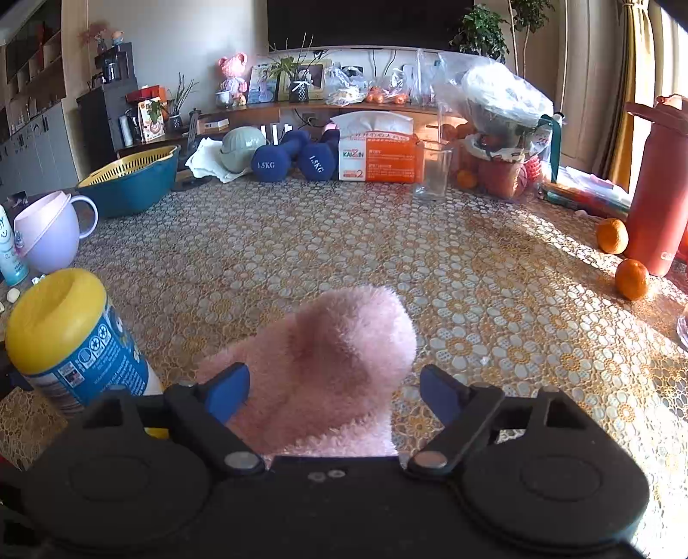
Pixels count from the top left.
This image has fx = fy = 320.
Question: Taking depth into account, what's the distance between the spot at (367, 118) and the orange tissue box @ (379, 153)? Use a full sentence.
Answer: The orange tissue box @ (379, 153) lies at a distance from the spot at (367, 118) of about 6.3 cm.

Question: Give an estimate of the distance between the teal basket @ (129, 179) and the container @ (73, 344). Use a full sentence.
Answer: The straight-line distance between the teal basket @ (129, 179) and the container @ (73, 344) is 38.6 cm.

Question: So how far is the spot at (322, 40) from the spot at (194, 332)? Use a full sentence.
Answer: The distance separating the spot at (322, 40) and the spot at (194, 332) is roughly 189.4 cm.

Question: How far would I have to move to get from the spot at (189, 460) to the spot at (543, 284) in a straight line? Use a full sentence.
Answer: Between the spot at (189, 460) and the spot at (543, 284), the distance is 32.7 cm.

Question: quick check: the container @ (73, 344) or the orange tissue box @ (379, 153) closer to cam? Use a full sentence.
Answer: Of the container @ (73, 344) and the orange tissue box @ (379, 153), the camera is closer to the container.

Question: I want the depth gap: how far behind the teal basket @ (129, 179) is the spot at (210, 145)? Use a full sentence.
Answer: The depth gap between the teal basket @ (129, 179) and the farther spot at (210, 145) is 16.6 cm.

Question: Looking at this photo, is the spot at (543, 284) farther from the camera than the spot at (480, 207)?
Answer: No

